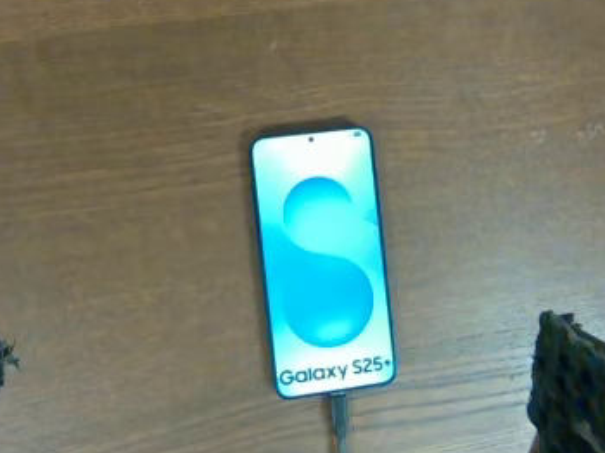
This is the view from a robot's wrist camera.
[request] How far off is the phone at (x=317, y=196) from the hand's fingertips in cm? Use a full sentence.
[reply] The gap from the gripper tips to the phone is around 24 centimetres.
